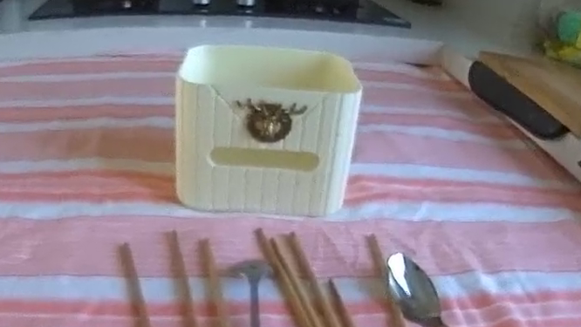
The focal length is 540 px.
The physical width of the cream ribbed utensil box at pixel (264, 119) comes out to 16 cm.
